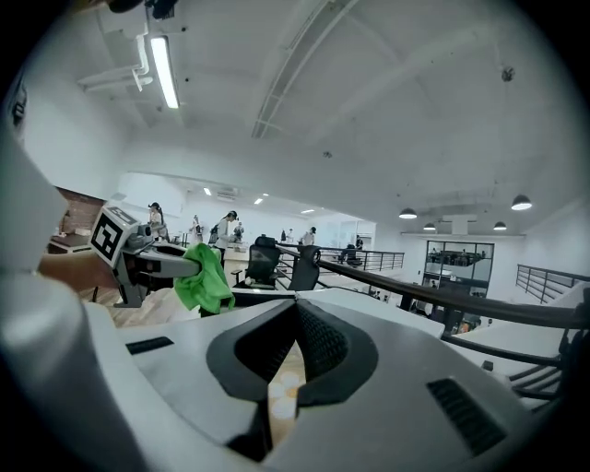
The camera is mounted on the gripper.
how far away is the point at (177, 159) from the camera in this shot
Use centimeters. 231.5
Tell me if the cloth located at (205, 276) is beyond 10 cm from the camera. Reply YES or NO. YES.
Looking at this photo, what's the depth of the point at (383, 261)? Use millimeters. 5724
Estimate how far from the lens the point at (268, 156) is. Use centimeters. 310.6
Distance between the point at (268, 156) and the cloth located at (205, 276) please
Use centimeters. 351.3
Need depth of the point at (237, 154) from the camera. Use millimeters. 2842
